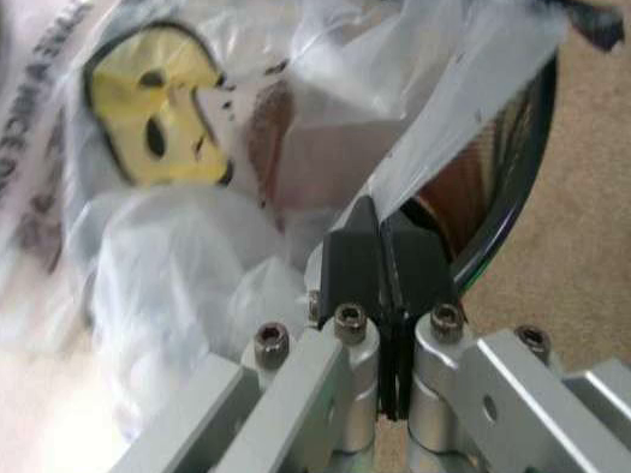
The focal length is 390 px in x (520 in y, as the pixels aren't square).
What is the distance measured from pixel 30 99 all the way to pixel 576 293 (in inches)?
21.18

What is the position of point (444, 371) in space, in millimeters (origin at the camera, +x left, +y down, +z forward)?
(-30, 23, 88)

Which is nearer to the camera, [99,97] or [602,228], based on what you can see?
[99,97]

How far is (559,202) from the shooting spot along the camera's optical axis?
1.343ft

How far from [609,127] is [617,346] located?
181mm

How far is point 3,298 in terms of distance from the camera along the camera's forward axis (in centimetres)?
36.1

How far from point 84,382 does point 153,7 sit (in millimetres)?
360

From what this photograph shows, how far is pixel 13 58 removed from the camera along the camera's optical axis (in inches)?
14.00

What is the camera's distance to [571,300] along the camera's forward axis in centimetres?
37.5

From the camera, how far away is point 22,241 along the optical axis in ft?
1.204

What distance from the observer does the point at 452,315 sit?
94 millimetres

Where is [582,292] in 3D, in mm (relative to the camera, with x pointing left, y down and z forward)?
(-267, 42, 372)

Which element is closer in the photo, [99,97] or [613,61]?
[99,97]

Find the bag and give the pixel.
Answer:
[198, 241]

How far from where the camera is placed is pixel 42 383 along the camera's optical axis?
0.422 meters

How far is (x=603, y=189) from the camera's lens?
38.9 centimetres

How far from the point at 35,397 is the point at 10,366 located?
0.121 feet

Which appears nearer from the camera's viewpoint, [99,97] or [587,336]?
[99,97]
